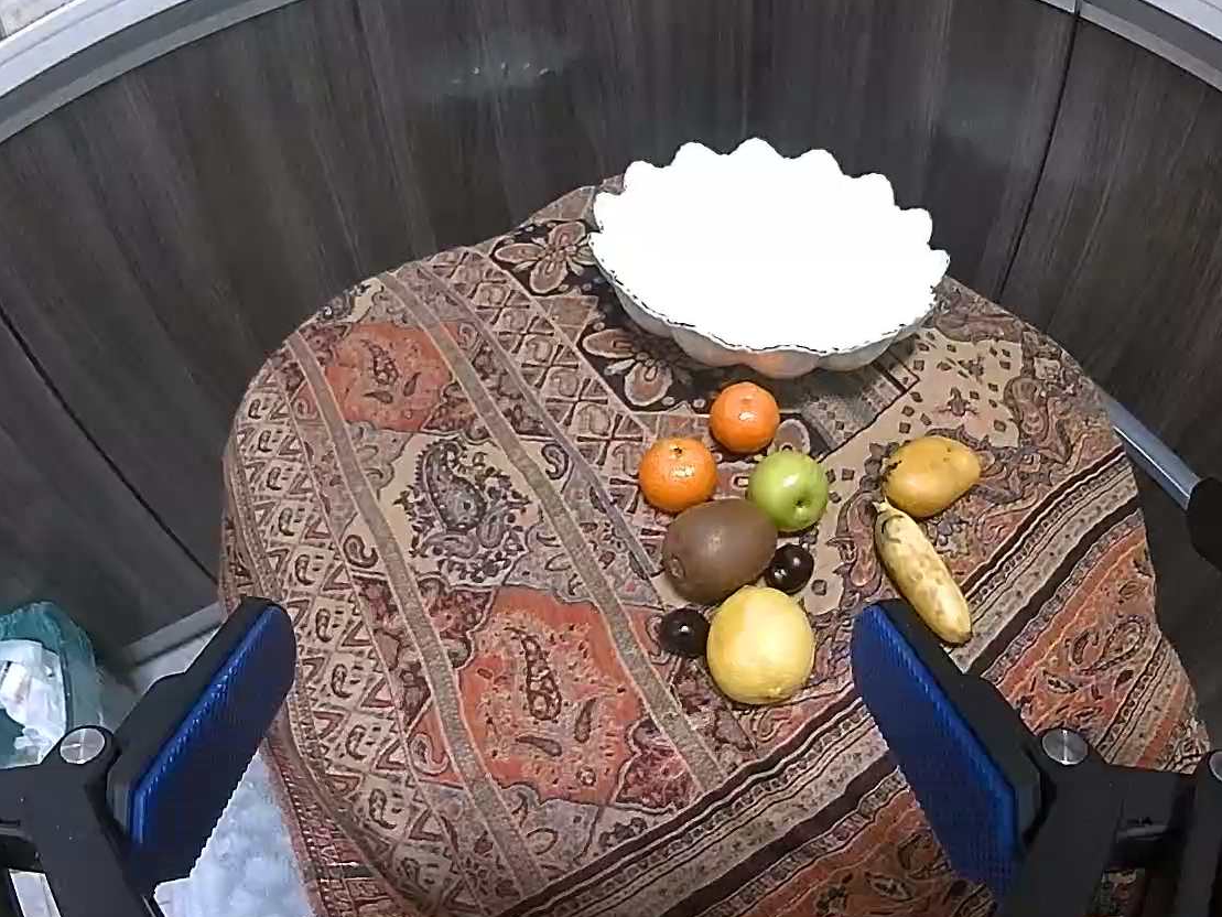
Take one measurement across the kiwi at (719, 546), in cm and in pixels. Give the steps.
Real span: about 6.4 cm
Edge pixels: (667, 574), (770, 520)
Span in the image = sqrt((770 - 667)^2 + (574 - 520)^2) = 116 px
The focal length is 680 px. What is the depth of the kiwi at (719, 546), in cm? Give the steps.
Depth = focal length * real span / span in the image = 680 * 6.4 / 116 = 37.5 cm
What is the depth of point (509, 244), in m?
0.62
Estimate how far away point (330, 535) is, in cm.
41.4
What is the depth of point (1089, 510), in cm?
36.9
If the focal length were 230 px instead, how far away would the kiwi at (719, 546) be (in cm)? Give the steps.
Depth = focal length * real span / span in the image = 230 * 6.4 / 116 = 12.7 cm
